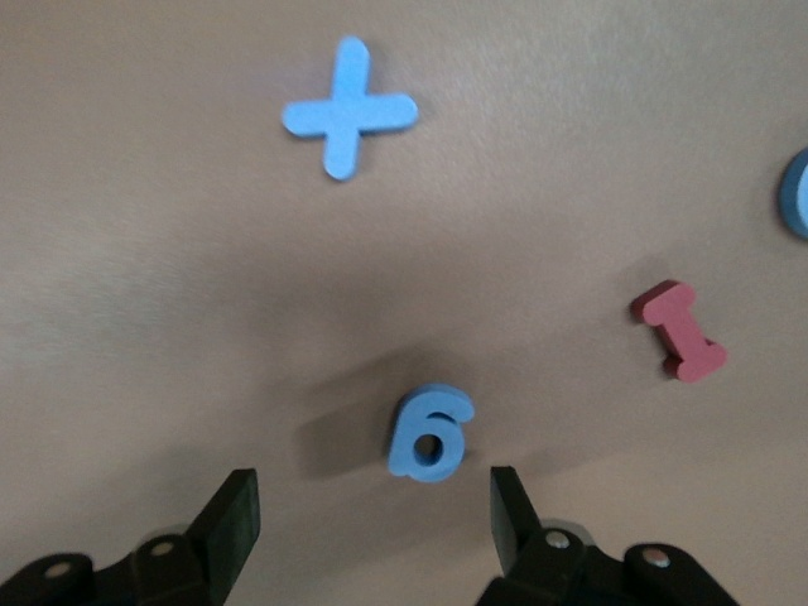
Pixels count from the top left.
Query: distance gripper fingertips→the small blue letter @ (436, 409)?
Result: Approximately 1.4 inches.
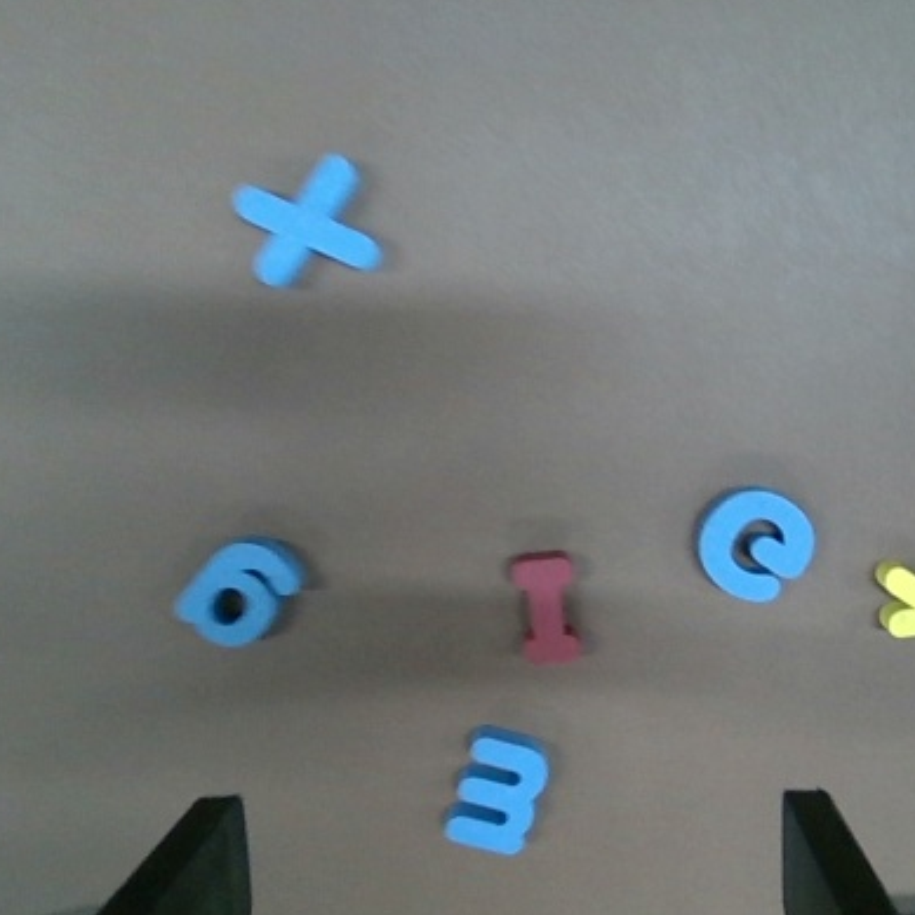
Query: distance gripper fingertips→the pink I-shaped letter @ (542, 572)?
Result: Approximately 3.7 inches.
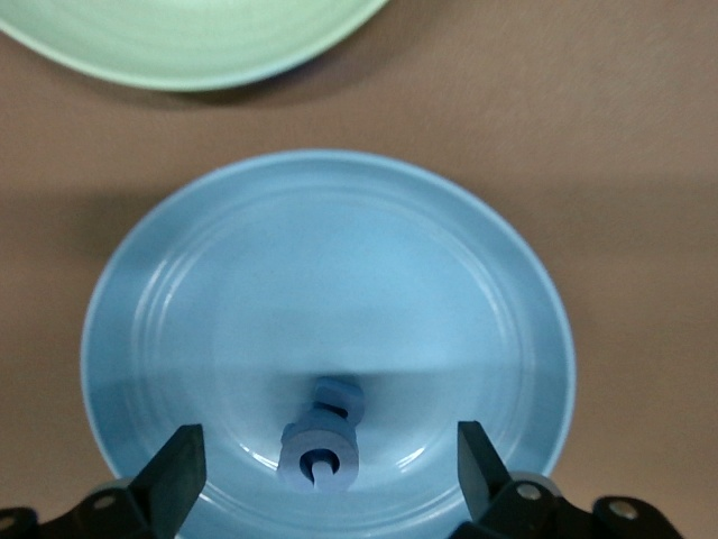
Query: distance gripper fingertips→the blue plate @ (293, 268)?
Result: Approximately 2.6 inches.
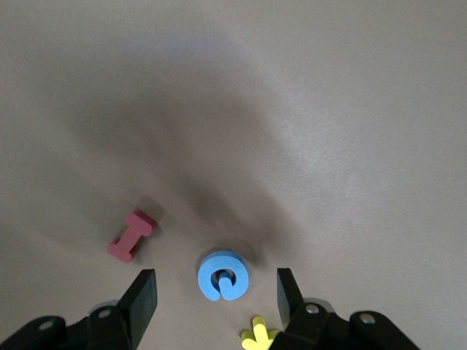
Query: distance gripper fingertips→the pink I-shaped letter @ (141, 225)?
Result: Approximately 2.1 inches.
